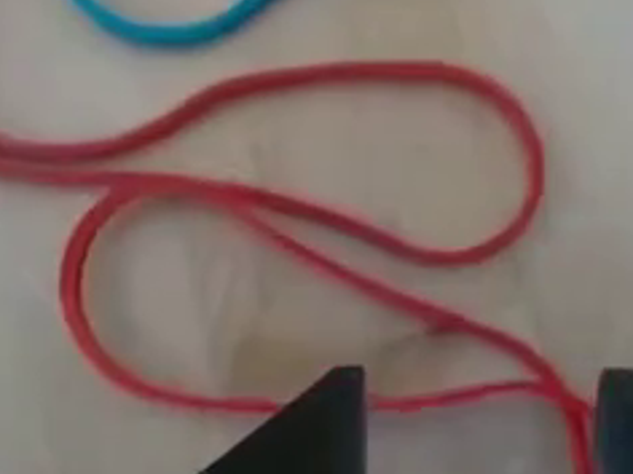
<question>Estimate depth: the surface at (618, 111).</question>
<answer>About 4.9 inches from the camera.</answer>
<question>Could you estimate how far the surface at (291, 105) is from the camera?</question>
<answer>4.9 inches, roughly.</answer>
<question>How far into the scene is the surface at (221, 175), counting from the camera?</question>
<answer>Somewhere near 4.8 inches.</answer>
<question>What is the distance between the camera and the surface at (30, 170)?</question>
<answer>4.8 inches, roughly.</answer>
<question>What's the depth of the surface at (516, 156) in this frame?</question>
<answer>Close to 4.9 inches.</answer>
